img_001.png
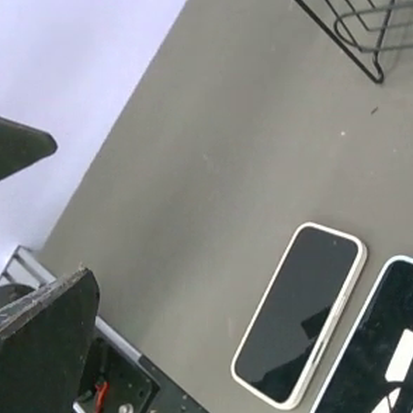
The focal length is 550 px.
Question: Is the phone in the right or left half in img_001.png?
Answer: Right

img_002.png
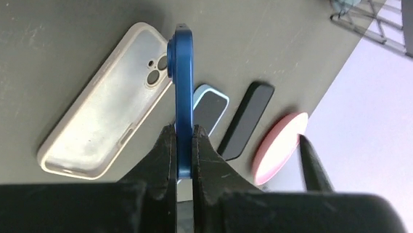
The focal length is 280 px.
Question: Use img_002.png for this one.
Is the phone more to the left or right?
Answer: Left

